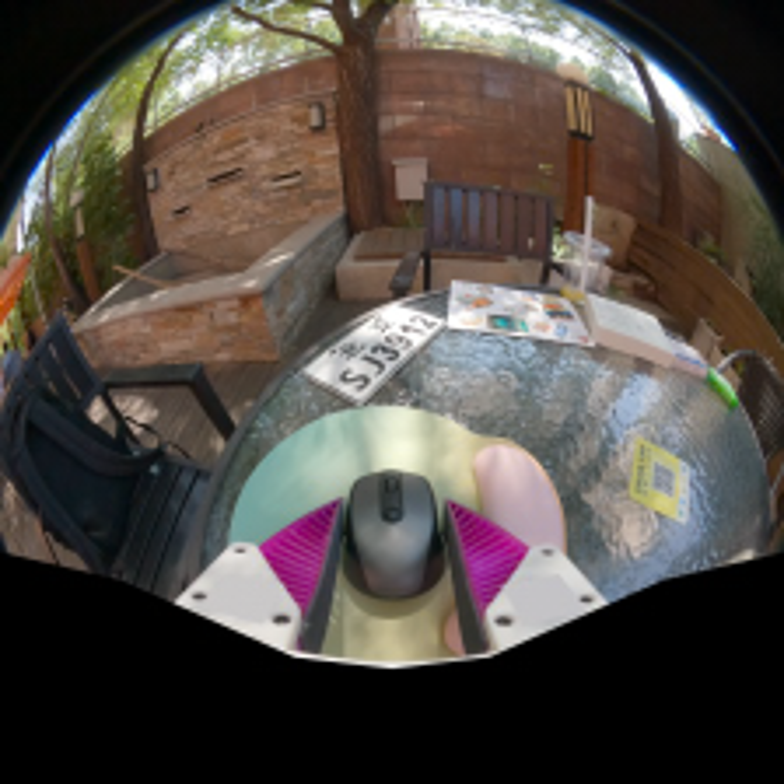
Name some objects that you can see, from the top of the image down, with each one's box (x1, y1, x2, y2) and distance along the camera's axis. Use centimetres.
brown wooden chair: [388, 182, 560, 298], 94.2 cm
clear plastic cup: [560, 231, 612, 294], 38.2 cm
colorful magazine: [448, 280, 595, 346], 42.9 cm
white book: [584, 294, 676, 368], 34.2 cm
round mouse pad: [228, 406, 511, 662], 24.0 cm

